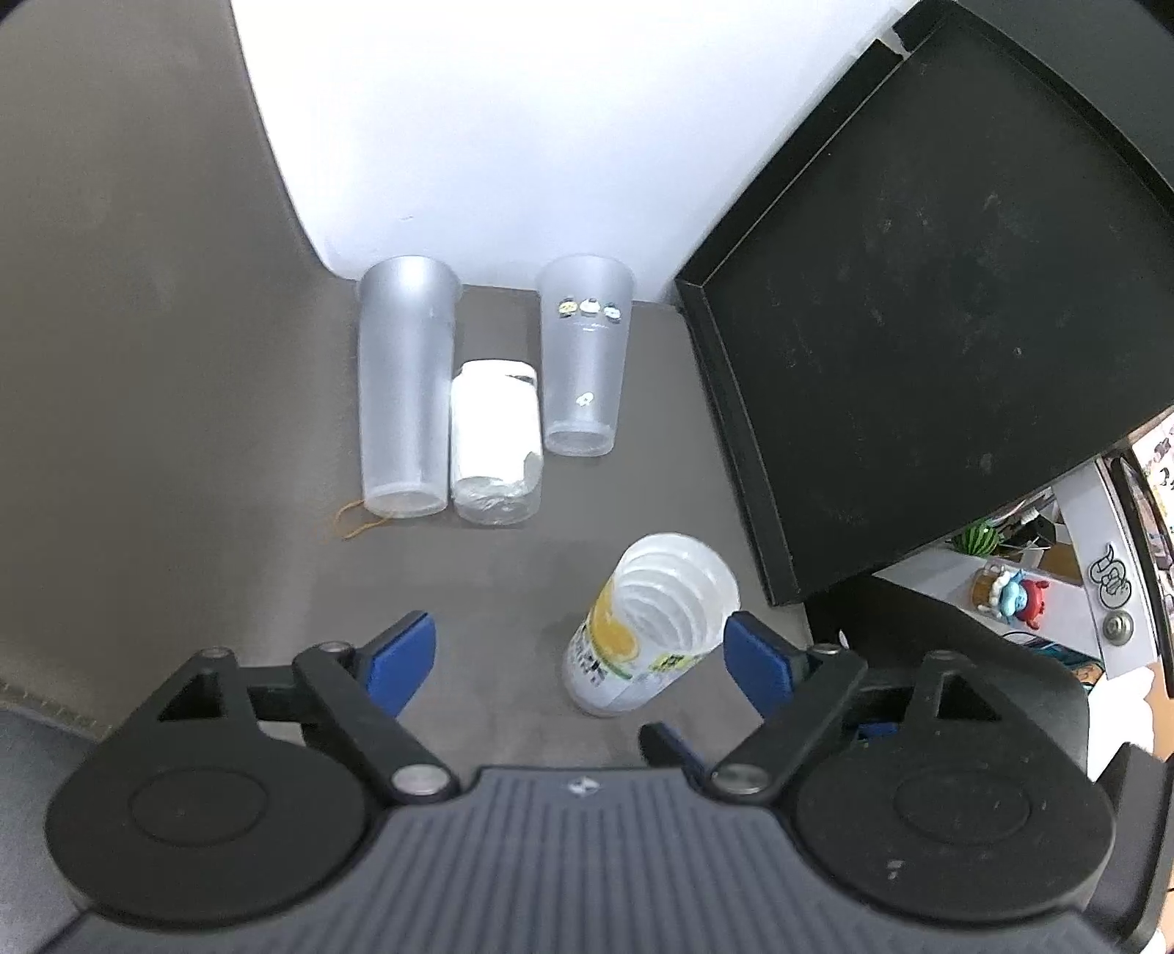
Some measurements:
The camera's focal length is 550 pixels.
[request] How big is the white-wrapped jar along its longest side? In centimetres, please. Tell me briefly.
[reply] Somewhere around 11.6 cm.
[request] For a 3 cm opening, is the white-wrapped jar narrow enough? Return a boolean.
[reply] false
[request] Which one is more distant from the lens: the white-wrapped jar or the grey tabletop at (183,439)? Tell me briefly.
[reply] The white-wrapped jar.
[request] Using depth, how far is the white-wrapped jar at (494,439) from the tall frosted cup at (406,389)? In centimetres, please. Tell me briefly.
[reply] Just about 6.9 cm.
